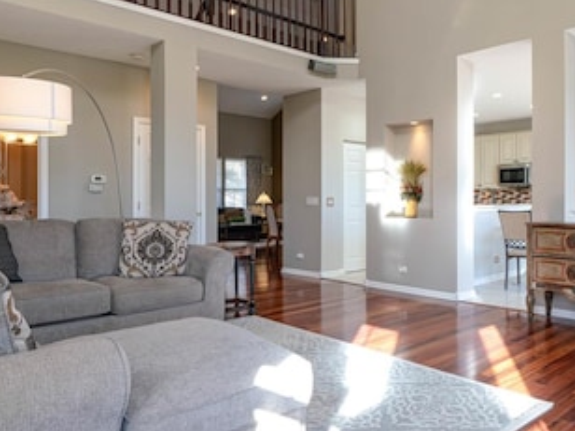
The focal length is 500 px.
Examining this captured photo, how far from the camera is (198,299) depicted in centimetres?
417

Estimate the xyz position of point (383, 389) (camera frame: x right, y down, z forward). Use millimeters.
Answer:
(568, 993, 2824)

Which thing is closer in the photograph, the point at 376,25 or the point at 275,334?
the point at 275,334

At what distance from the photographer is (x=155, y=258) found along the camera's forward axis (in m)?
4.37

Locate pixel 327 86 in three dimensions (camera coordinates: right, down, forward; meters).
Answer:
(0.62, -1.81, 7.02)

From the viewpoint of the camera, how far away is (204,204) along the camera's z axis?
7.86 meters

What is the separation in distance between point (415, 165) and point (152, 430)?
178 inches

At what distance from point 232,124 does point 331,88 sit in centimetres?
515

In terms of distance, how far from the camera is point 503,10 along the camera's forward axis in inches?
177

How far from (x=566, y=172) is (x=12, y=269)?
14.3 ft

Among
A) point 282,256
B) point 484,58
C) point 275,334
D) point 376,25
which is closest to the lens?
point 275,334

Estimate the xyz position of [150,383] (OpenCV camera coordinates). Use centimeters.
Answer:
(-40, 53, 174)

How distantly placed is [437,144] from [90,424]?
176 inches

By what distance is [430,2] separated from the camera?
17.3ft

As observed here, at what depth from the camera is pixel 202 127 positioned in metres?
7.71

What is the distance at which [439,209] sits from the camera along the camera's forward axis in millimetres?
5259

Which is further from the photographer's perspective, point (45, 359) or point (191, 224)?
point (191, 224)

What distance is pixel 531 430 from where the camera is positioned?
2165 mm

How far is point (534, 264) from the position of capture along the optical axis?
3920mm

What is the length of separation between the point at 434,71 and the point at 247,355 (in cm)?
428

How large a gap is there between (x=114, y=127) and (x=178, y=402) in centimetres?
613

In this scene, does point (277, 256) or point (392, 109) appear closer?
point (392, 109)

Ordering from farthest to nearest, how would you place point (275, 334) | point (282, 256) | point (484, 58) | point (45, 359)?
point (282, 256) > point (484, 58) > point (275, 334) > point (45, 359)
